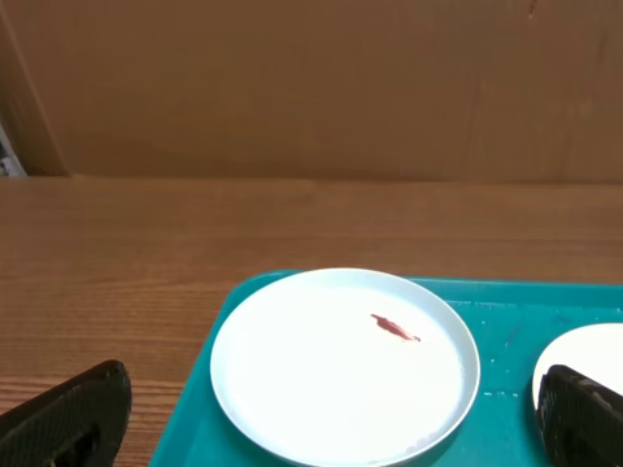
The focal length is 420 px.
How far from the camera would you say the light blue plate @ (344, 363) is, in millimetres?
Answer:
307
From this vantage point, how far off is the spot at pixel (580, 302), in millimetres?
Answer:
351
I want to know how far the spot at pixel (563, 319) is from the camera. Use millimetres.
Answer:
339
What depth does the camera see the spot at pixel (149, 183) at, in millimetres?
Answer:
632
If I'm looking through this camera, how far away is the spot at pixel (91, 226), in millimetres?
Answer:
520
